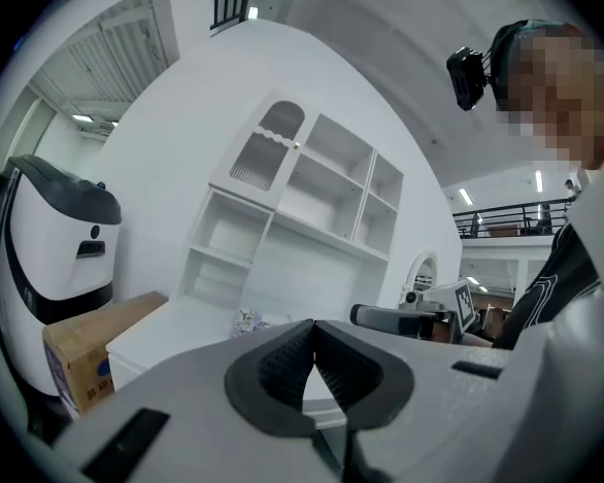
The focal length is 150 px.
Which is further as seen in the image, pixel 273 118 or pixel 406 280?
pixel 406 280

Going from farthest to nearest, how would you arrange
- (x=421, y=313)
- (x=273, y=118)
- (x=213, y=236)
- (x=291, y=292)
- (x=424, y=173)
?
(x=424, y=173)
(x=291, y=292)
(x=213, y=236)
(x=273, y=118)
(x=421, y=313)

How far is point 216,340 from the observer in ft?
1.384

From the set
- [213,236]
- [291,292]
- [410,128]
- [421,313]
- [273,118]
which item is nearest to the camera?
[421,313]

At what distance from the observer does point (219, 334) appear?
459 millimetres

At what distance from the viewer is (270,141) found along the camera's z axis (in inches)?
25.43

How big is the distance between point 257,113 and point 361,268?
1113 millimetres

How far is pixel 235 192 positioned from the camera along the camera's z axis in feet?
1.941

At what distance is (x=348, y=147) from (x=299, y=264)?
0.819 meters

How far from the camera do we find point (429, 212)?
1.351 meters

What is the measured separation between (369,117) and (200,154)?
1419 millimetres

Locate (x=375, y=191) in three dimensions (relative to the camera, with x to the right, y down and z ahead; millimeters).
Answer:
(570, -398, 1109)

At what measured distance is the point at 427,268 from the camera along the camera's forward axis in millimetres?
1356

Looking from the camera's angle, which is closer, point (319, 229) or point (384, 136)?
point (319, 229)

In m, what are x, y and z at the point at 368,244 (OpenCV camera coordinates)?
(0.462, 0.020, 1.026)

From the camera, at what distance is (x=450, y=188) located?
3.804 metres

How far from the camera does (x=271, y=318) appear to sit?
2.533 ft

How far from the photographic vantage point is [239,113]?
0.850 m

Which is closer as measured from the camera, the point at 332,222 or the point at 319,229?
the point at 319,229

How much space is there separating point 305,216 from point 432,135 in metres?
4.590

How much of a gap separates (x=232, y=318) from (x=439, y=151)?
18.275 ft

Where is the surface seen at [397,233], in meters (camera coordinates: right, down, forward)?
(0.799, -0.073, 1.176)

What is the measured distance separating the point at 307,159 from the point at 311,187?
0.825 feet
